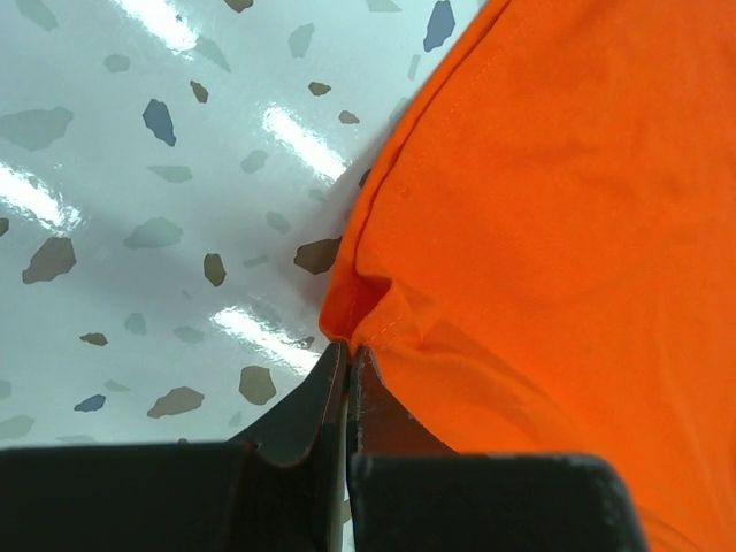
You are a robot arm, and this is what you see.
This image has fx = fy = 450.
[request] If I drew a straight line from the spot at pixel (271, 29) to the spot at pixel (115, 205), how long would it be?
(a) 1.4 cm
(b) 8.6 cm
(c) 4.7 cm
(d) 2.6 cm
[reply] b
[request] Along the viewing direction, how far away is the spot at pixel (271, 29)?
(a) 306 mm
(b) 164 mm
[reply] b
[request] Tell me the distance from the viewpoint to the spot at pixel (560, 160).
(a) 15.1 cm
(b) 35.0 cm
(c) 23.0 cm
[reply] c
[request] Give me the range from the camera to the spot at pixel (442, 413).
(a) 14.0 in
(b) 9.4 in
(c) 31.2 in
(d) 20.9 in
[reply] b
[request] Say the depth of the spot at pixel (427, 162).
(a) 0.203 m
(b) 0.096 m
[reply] a
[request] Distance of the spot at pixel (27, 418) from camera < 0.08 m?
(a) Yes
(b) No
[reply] b
